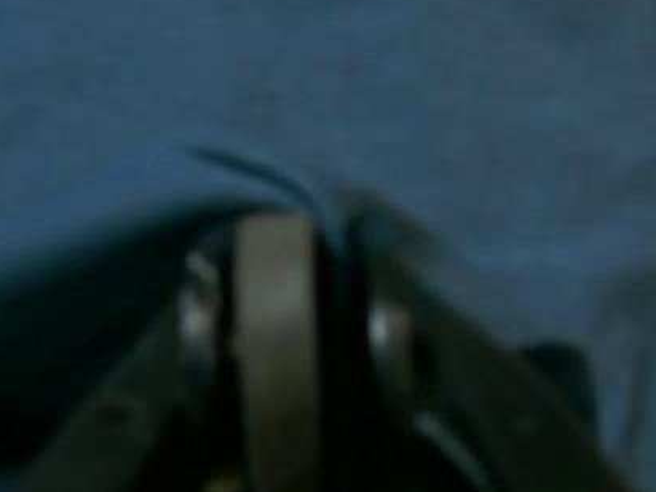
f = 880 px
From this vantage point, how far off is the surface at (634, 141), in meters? 0.212 m
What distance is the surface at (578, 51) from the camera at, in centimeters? 21.7 cm
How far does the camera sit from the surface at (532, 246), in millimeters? 198 mm
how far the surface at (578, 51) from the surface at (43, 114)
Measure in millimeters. 125 mm
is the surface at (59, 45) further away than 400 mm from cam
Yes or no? No
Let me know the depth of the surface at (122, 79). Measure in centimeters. 19.5 cm
